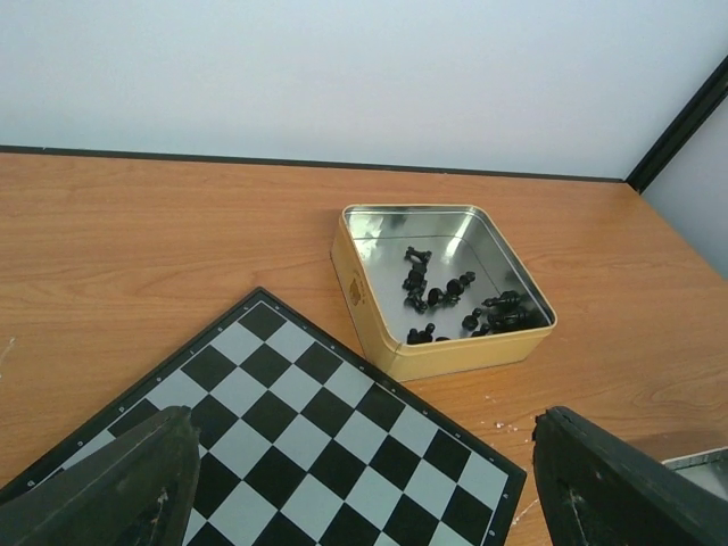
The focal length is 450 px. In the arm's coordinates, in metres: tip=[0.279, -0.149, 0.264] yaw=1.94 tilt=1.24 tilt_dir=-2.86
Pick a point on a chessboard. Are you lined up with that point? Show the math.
Chessboard: at (322, 454)
Where the gripper would land if lowered vertically: below the image
Offset right in the image ≈ 0.026 m
Offset up in the image ≈ 0.096 m
Image right, in the arm's axes = (cos(yaw), sin(yaw)) = (cos(1.94), sin(1.94)) = (-0.361, 0.933)
Image up, in the arm's axes = (-sin(yaw), cos(yaw)) = (-0.933, -0.361)
Move = offset right * image right + offset up * image up = 0.026 * (-0.361, 0.933) + 0.096 * (-0.933, -0.361) = (-0.099, -0.010) m
Goal = tip + move = (0.279, -0.149) + (-0.099, -0.010) = (0.180, -0.159) m
Length of the move = sqrt((-0.099)^2 + (-0.010)^2) = 0.100 m
Lined up (within 0.02 m)? 0.100 >= 0.02, so no
